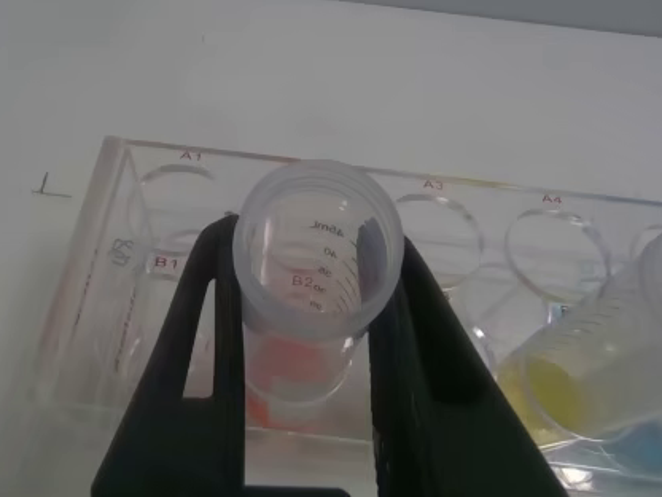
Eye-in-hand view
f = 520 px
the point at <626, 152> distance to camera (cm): 28.2
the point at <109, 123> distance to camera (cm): 23.8
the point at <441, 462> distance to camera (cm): 7.3
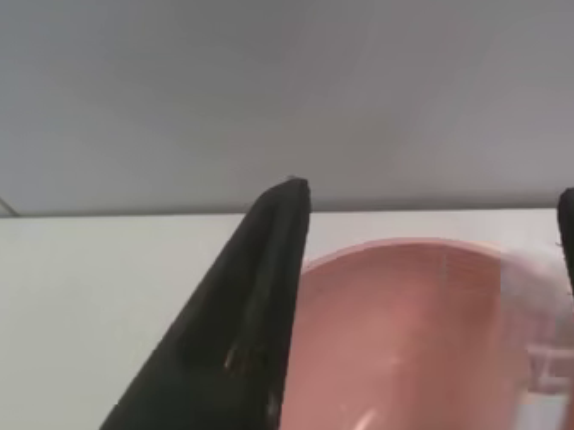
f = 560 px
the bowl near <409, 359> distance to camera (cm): 23.3
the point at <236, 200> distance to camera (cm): 31.0
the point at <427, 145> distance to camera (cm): 25.9
